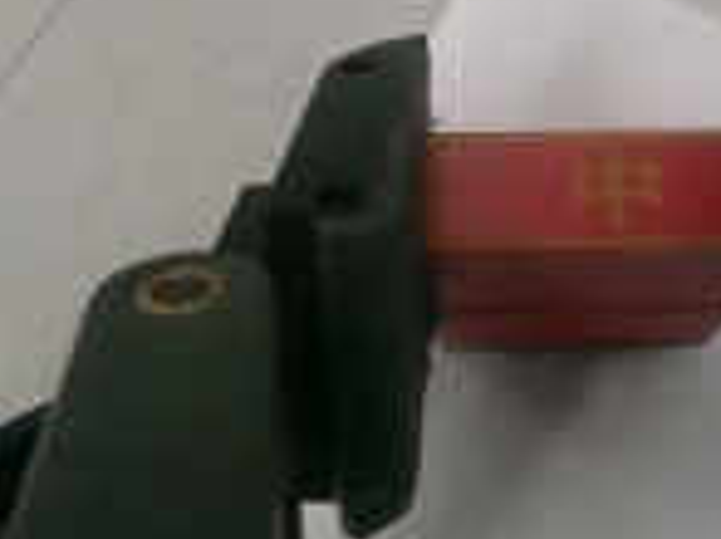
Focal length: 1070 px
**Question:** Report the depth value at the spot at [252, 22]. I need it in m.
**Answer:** Depth: 0.143 m.

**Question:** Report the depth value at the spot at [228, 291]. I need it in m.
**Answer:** Depth: 0.080 m.

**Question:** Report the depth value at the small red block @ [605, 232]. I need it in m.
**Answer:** Depth: 0.096 m.

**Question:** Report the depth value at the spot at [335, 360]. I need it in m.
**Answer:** Depth: 0.084 m.

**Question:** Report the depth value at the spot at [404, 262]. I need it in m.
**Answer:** Depth: 0.087 m.

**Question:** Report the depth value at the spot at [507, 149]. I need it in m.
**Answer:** Depth: 0.100 m.

